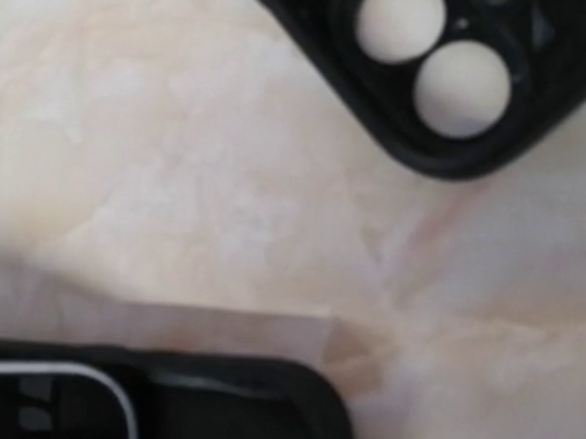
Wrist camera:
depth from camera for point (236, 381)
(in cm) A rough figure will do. about 14 cm
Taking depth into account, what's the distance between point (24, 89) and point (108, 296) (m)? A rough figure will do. about 0.05 m
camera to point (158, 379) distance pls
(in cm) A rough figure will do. about 15 cm
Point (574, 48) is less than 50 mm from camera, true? no
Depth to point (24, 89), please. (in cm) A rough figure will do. about 18 cm
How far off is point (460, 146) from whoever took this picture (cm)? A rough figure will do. about 13 cm
